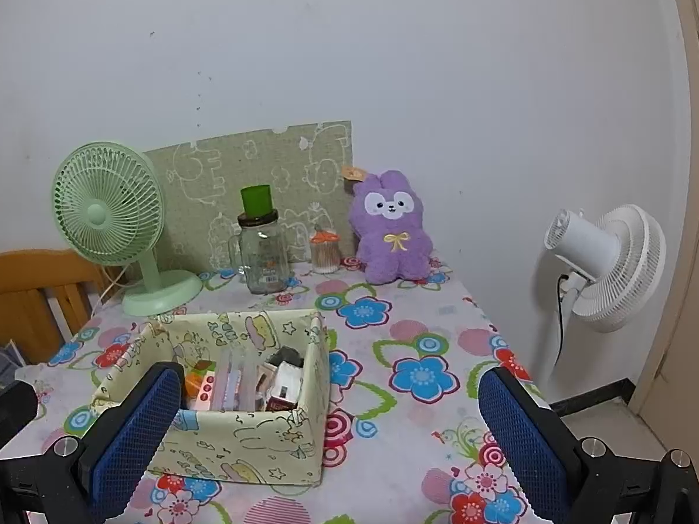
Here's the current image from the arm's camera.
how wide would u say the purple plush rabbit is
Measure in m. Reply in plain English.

I'd say 0.118 meters.

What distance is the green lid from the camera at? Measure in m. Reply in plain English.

0.587 meters or so.

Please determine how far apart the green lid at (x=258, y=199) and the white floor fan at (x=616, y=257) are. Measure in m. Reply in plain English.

Roughly 0.708 meters.

